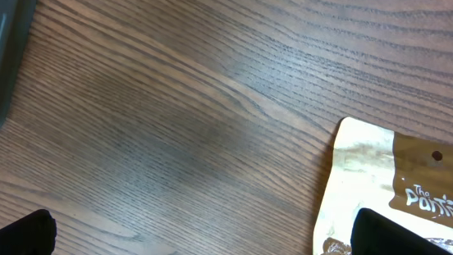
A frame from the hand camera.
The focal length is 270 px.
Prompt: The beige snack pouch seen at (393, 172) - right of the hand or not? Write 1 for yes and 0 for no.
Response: 1

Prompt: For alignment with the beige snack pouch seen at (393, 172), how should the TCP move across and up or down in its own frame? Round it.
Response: Right by 17 centimetres; down by 6 centimetres.

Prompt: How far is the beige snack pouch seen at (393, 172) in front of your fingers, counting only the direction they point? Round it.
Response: Around 11 centimetres.

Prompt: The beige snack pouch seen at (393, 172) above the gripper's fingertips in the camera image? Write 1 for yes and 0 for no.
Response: 1.

